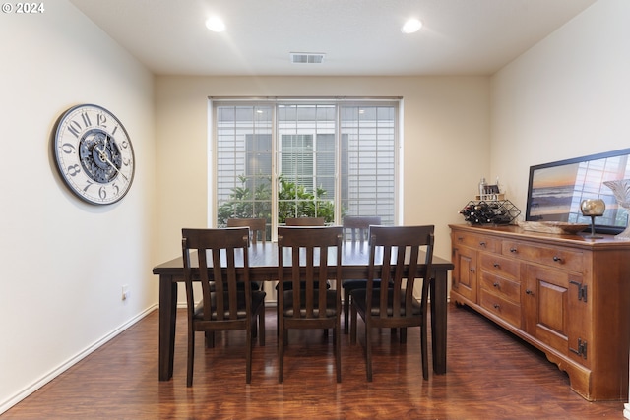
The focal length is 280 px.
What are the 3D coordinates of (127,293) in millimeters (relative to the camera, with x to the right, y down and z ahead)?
(-1820, 812, 2736)

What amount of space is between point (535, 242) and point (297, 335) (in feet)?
6.55

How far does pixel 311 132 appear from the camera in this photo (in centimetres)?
351

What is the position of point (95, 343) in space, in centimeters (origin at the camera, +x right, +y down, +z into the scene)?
(-179, 109, 230)

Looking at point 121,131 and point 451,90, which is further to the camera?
point 451,90

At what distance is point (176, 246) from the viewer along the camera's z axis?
3.29 metres

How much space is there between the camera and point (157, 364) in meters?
2.07

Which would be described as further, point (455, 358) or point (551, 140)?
point (551, 140)

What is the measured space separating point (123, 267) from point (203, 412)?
1746 mm

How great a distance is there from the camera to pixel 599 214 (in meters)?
1.80

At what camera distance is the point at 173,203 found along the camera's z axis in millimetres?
3291

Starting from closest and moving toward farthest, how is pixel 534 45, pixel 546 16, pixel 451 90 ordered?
pixel 546 16 < pixel 534 45 < pixel 451 90

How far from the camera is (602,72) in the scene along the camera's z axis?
6.89 ft

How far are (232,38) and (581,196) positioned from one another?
3.24 m

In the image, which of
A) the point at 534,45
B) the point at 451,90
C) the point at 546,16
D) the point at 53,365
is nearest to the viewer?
the point at 53,365

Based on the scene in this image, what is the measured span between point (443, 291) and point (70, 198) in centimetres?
275

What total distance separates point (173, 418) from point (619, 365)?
8.35 ft

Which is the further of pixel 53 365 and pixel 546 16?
pixel 546 16

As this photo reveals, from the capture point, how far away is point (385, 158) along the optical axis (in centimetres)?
355

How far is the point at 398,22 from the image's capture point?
2.35 metres

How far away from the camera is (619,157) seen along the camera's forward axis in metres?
1.97

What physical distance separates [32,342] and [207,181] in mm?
1997

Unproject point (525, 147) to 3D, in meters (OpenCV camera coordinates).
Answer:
(2.13, -0.64, 2.86)
